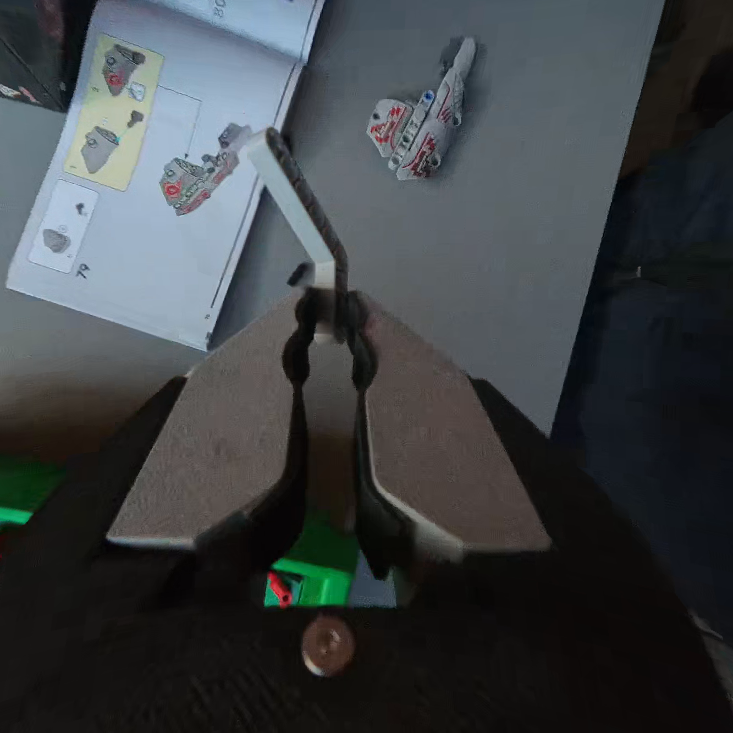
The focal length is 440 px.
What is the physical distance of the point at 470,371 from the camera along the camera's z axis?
309 millimetres

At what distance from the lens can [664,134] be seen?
1.153m

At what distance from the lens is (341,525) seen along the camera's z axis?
0.295 m

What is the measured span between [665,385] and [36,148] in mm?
420

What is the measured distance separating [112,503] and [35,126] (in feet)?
0.980

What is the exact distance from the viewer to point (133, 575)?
6.0 centimetres

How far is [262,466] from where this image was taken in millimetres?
76

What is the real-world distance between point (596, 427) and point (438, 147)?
8.91 inches

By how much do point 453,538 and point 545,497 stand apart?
1.8cm

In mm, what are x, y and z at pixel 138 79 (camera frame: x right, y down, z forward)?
(-140, -176, 248)

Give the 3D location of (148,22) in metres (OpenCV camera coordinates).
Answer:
(-0.133, -0.210, 0.245)

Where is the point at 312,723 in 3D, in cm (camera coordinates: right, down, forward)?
(-0.6, 3.5, 4.6)

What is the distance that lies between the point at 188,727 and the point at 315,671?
0.045 feet

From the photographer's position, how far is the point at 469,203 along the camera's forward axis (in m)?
0.304

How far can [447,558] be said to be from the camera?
0.067 metres

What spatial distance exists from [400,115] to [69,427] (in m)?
0.286

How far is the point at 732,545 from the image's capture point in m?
0.271

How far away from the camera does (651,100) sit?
1.155 m
